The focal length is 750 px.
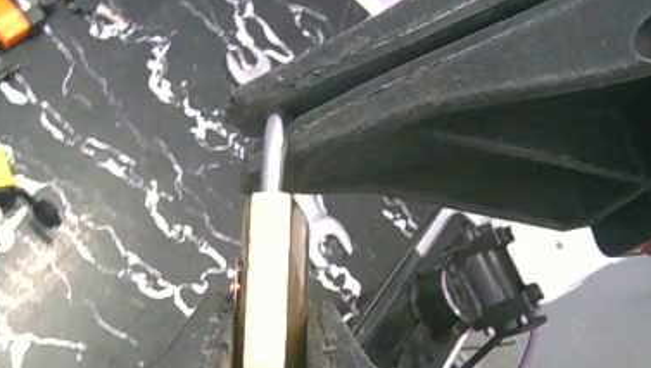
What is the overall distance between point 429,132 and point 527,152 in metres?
0.020

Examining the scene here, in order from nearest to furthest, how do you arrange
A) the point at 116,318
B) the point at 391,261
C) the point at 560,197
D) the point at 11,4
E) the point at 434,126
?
the point at 434,126 < the point at 560,197 < the point at 116,318 < the point at 11,4 < the point at 391,261

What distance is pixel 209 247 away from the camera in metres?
0.618

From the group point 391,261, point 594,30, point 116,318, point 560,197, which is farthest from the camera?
point 391,261

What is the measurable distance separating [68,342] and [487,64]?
0.484 metres

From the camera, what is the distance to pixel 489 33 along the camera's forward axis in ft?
0.419

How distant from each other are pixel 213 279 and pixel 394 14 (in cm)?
49.7

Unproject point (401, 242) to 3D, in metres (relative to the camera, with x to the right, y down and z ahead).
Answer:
(0.070, 0.056, 0.706)

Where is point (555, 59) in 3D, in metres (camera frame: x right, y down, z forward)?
(0.036, -0.019, 0.121)

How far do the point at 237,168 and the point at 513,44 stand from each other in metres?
0.547

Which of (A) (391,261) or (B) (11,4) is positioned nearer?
(B) (11,4)

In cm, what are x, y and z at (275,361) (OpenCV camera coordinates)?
(-0.8, 2.8, 11.4)

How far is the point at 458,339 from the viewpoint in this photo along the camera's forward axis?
2.248ft

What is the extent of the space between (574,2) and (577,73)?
0.012 m

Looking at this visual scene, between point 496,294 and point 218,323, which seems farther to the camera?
point 496,294

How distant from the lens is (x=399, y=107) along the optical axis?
0.435 feet

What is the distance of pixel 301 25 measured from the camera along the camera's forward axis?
0.759 meters

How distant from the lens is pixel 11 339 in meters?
0.520

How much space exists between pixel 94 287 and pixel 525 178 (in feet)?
1.521

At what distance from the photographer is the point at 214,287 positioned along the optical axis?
607 mm

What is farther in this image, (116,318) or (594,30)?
(116,318)

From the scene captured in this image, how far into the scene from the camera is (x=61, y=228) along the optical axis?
56.9 cm

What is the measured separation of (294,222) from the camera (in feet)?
0.413
